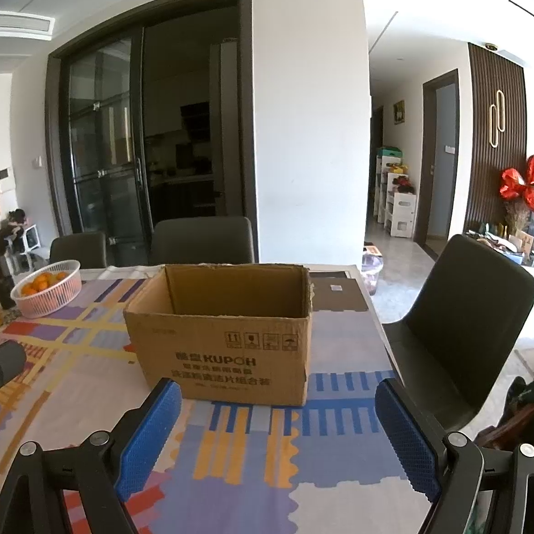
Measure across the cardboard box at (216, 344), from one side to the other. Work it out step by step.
True span ≈ 20.2 cm
Opposite edges: (214, 400), (219, 265)
Span in the image = sqrt((219 - 214)^2 + (400 - 265)^2) = 135 px
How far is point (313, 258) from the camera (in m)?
1.580
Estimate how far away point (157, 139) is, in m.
3.004
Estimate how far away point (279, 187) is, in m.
1.391
